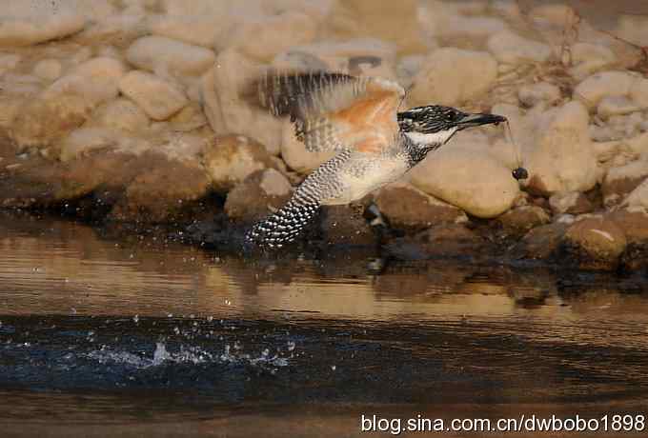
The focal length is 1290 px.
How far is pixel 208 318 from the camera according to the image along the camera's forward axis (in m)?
8.93

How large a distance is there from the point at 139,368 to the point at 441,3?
948cm

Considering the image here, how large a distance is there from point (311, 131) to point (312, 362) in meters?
1.57

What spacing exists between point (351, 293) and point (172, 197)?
357 centimetres

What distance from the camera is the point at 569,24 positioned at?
49.4 ft

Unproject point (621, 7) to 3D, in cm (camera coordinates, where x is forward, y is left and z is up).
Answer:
(1559, -359, 256)

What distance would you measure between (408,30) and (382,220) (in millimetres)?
3615

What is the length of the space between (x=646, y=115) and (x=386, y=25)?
3.62 m

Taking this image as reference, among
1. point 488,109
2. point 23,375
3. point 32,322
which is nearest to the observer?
point 23,375

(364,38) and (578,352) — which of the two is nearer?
(578,352)

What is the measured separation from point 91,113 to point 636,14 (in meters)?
6.53

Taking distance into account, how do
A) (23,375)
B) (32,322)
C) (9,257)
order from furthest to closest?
(9,257) → (32,322) → (23,375)

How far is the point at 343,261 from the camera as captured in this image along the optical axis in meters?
11.8

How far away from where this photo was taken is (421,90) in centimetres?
1362

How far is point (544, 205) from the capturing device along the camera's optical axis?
12.5 m

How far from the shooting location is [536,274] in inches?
448

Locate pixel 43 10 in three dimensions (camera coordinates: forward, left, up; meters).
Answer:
(15.88, 3.44, 2.56)

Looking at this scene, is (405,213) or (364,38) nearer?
(405,213)

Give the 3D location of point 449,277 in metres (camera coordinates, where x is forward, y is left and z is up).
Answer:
(11.13, -1.08, -0.50)

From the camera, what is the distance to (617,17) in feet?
50.5

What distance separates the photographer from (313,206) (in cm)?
859

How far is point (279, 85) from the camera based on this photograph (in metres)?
8.06

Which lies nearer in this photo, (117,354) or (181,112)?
(117,354)
